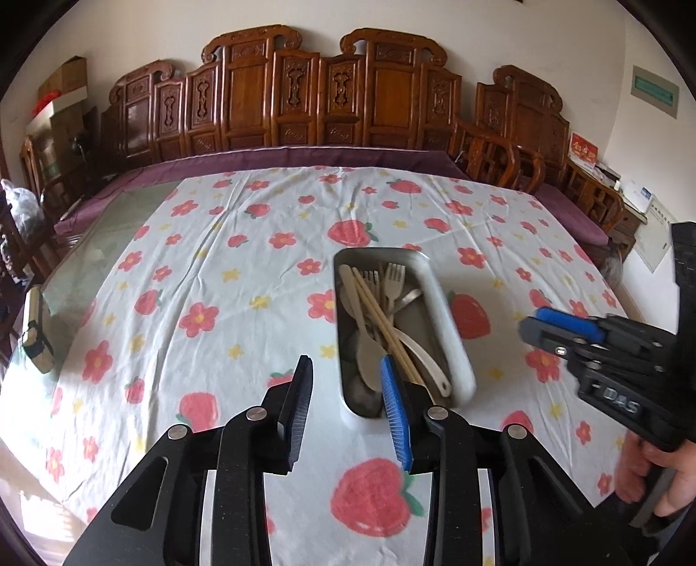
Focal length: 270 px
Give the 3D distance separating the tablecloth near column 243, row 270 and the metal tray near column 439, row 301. 0.270 m
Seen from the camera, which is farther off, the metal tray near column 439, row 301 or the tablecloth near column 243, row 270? The tablecloth
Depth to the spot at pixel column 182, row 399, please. 0.234 m
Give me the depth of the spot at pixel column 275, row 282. 0.357 m
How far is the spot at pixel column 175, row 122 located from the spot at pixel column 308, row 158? 0.833 m
